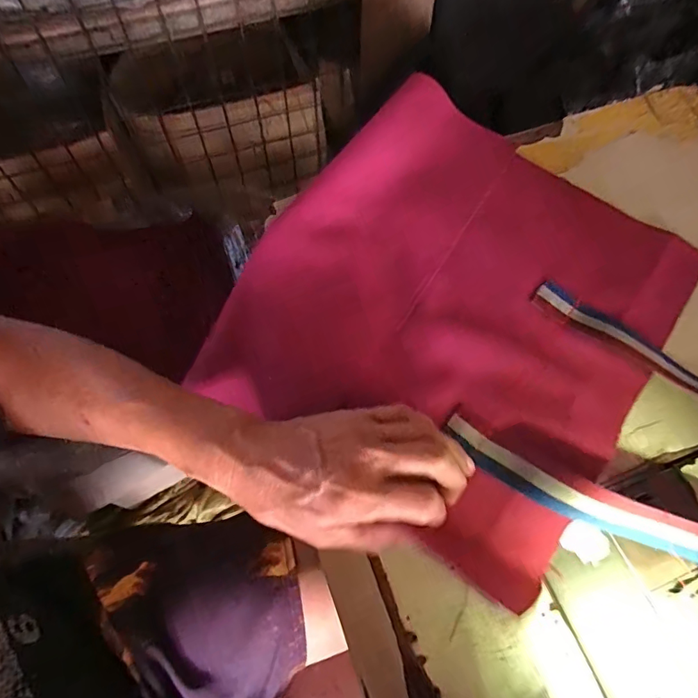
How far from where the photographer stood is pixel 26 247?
870mm

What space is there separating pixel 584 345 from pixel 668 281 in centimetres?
9.7

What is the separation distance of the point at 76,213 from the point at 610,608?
3.161 ft

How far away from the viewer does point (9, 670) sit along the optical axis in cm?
25.7

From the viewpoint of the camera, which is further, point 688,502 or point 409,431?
point 688,502

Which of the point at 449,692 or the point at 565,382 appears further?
the point at 565,382

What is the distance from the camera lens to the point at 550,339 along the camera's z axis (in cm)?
35.3

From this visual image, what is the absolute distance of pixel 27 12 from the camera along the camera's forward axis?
0.610 metres

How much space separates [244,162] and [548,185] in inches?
27.33

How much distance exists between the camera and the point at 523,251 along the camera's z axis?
0.372 m

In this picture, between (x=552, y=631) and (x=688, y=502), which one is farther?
(x=688, y=502)

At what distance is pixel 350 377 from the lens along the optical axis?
1.118 feet

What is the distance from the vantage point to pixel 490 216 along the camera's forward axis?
38.1 cm

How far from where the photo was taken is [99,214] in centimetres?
85.9

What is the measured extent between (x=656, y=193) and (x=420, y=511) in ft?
1.150

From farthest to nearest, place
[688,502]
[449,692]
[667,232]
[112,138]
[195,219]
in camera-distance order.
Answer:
[195,219] → [112,138] → [667,232] → [688,502] → [449,692]

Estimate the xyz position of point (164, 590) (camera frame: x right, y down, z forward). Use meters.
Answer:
(-0.149, 0.195, 0.375)

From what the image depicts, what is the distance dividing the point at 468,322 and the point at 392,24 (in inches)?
21.10

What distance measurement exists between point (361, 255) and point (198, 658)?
1.120ft

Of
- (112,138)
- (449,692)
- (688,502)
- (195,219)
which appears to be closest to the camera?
(449,692)

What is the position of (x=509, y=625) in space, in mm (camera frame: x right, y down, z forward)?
(94, 162, 277)

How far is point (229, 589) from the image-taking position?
1.238ft

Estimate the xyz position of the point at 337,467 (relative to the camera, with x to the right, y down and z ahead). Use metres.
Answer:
(-0.007, 0.067, 0.262)
